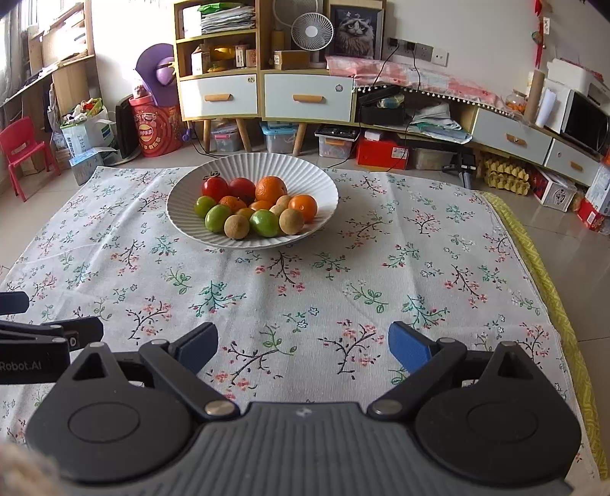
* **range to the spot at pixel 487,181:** 1129mm
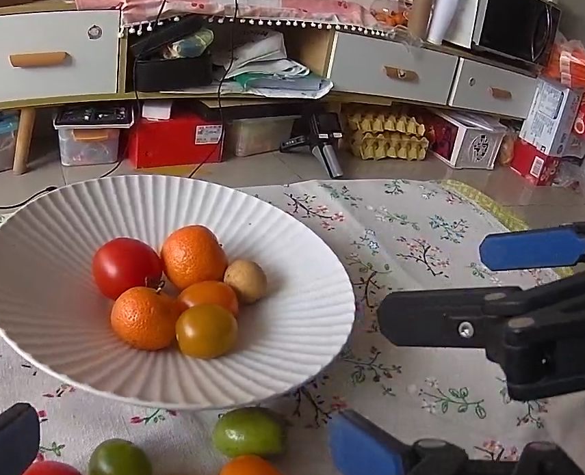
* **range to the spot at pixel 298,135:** 1396mm
